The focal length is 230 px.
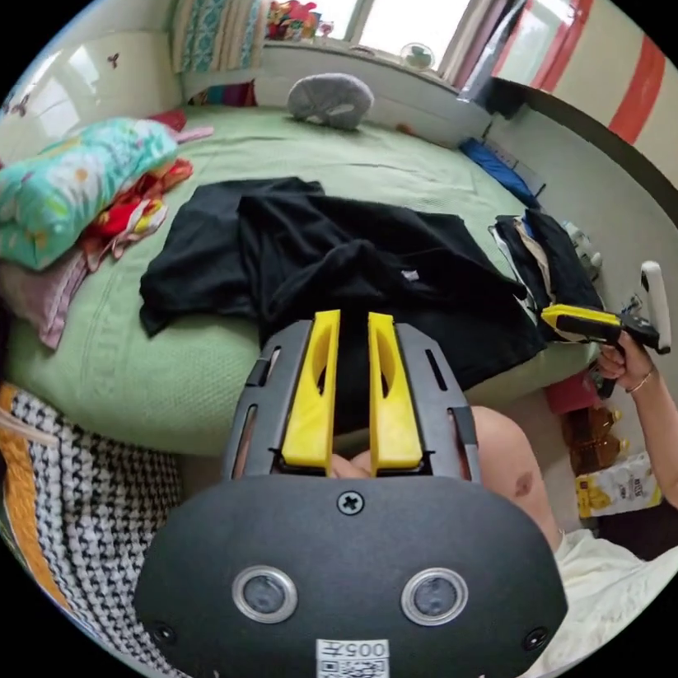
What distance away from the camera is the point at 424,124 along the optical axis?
1100 millimetres

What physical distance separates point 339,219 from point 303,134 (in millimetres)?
706

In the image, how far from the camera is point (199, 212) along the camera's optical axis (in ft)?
1.075

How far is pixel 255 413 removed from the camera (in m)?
0.076

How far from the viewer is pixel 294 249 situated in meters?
0.326

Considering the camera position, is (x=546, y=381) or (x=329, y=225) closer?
(x=329, y=225)

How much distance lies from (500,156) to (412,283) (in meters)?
1.778

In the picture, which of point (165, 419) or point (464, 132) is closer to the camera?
point (165, 419)

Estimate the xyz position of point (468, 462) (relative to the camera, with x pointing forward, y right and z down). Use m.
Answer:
(0.059, 0.039, 0.039)

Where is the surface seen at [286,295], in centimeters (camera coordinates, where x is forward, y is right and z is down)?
(28.0, -6.6, -5.4)

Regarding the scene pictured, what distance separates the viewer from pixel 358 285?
0.334 meters

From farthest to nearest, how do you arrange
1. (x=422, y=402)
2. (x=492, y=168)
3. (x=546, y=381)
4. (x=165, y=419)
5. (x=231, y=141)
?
(x=492, y=168)
(x=231, y=141)
(x=546, y=381)
(x=165, y=419)
(x=422, y=402)

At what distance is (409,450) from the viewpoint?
0.065 meters

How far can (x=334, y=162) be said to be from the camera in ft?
1.880

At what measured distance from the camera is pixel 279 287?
11.61 inches

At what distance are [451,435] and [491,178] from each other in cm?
163.0

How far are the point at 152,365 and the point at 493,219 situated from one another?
0.973 metres

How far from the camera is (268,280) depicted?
299mm

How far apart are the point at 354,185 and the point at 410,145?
844 mm

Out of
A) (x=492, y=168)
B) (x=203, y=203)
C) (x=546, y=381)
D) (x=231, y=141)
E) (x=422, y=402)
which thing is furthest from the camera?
(x=492, y=168)

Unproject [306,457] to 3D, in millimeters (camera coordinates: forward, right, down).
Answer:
(65, -10, 36)

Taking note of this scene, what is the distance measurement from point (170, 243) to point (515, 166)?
1940mm

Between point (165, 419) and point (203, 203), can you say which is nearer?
point (165, 419)
